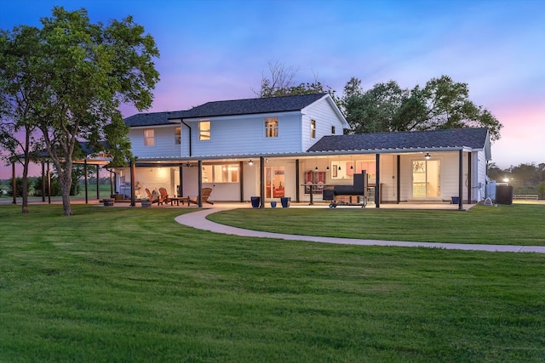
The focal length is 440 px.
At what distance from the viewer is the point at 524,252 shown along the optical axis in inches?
330

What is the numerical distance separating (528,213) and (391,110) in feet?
66.3

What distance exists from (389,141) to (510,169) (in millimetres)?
39596

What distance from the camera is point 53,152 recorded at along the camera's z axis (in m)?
20.1

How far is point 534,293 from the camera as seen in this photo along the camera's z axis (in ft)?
18.4

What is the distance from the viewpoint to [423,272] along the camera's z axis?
22.6ft

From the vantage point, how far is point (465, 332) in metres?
4.33

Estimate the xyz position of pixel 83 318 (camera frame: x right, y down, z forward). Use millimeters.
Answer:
(-2091, 1513, 4891)

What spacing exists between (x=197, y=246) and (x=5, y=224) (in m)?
9.83

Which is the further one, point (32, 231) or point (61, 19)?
point (61, 19)

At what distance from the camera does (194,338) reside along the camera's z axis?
13.8ft

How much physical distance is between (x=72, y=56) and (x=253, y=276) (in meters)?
13.6

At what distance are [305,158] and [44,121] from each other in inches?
509

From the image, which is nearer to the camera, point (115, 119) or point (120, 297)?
point (120, 297)

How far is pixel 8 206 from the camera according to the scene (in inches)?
1029

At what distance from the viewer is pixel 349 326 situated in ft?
14.8

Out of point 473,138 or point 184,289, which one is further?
point 473,138

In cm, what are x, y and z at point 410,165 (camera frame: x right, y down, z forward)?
(701, -83, 2259)

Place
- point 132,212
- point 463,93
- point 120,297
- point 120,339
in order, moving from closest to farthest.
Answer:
point 120,339
point 120,297
point 132,212
point 463,93

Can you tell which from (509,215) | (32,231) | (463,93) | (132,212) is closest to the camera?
(32,231)

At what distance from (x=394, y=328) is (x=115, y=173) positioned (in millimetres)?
28245

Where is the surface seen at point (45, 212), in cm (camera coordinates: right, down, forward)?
(-1041, 145, 2033)

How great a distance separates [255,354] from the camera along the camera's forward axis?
384 cm
